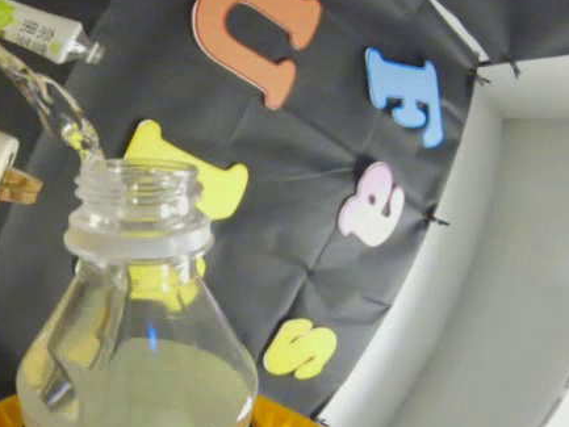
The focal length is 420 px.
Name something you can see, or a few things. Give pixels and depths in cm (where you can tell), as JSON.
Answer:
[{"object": "squeeze tube", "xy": [24, 25], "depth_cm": 36.5}, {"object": "clear plastic bottle", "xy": [138, 371]}]

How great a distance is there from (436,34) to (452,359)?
1535 mm

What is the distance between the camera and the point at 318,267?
43.71 inches

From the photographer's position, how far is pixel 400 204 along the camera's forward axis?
124.3 centimetres

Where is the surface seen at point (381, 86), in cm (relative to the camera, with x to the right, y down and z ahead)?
(28.4, -38.2, 108.0)

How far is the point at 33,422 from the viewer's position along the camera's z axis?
0.078 meters

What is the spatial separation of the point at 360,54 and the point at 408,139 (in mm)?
324

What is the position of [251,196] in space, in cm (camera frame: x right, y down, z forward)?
(-7.0, -4.2, 92.2)

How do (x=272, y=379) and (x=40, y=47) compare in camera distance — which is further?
(x=272, y=379)

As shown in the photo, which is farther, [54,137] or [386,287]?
[386,287]

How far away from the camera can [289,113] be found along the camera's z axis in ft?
3.028

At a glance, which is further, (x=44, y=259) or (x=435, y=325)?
(x=435, y=325)

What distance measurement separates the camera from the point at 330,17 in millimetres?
925

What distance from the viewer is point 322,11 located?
0.907m

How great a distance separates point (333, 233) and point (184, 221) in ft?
3.359

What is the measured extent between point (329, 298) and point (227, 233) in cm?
43.2

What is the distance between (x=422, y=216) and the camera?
1.339m

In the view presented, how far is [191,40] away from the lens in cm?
73.6
